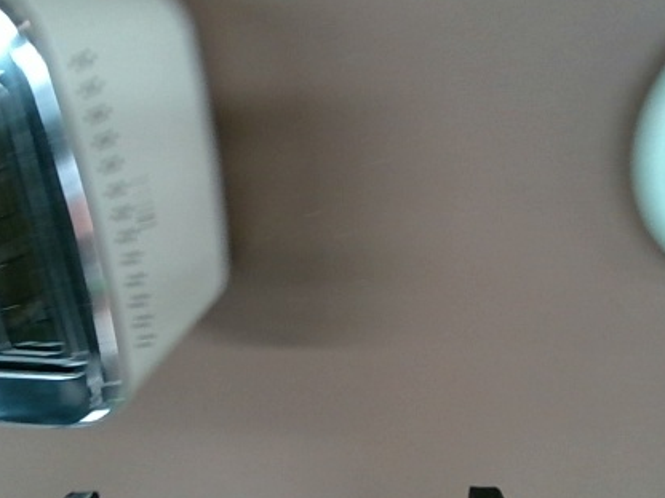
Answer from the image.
depth of pixel (x=218, y=63)
(in cm)
=> about 44 cm
How far into the scene is pixel (x=390, y=91), counting from the camera, in cm?
=> about 43 cm
At what distance from the camera does pixel (x=139, y=162) appear, in cm?
=> about 35 cm
depth from camera for pixel (x=661, y=221)
(in cm)
=> about 40 cm
Give me the range from the camera to pixel (x=526, y=98). (in cm)
=> about 41 cm
Please tell me the depth of pixel (x=131, y=96) as seen from the camera. (in cm)
=> about 35 cm
